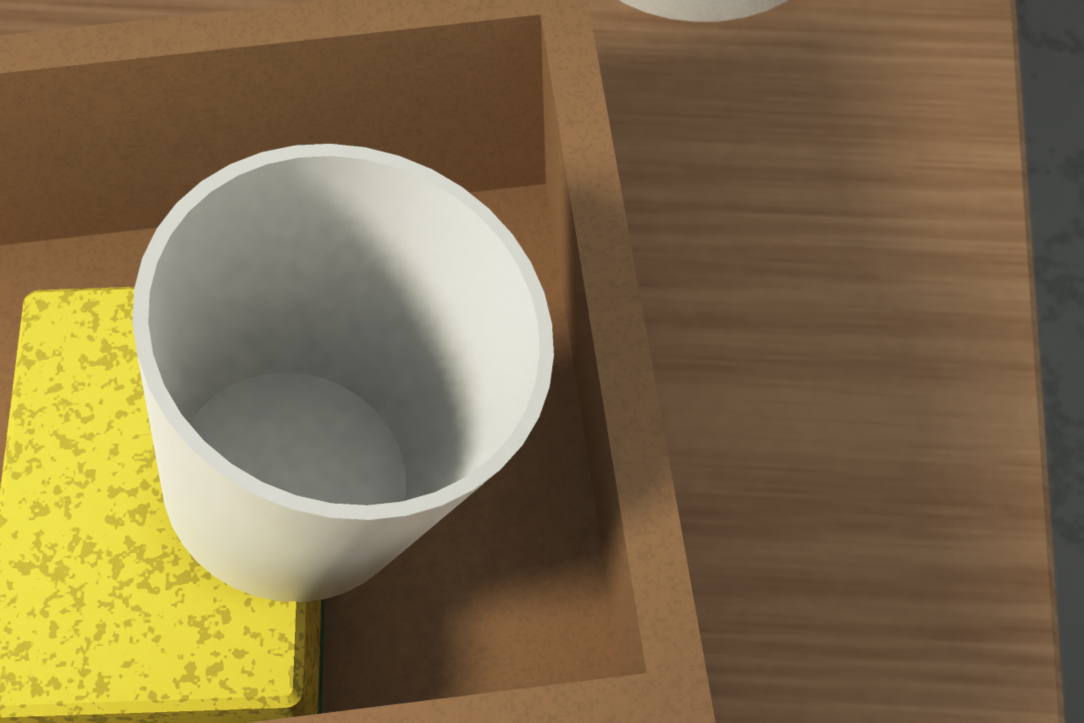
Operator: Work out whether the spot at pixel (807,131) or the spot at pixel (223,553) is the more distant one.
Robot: the spot at pixel (807,131)
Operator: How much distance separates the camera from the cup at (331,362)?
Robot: 474 mm
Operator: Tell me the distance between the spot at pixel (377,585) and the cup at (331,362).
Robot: 61 mm
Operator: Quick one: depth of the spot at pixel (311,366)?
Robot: 475 mm
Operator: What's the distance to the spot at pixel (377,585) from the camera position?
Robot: 497 mm
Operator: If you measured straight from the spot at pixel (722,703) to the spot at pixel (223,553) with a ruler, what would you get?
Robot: 131 mm
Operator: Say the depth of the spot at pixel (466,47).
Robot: 504 mm
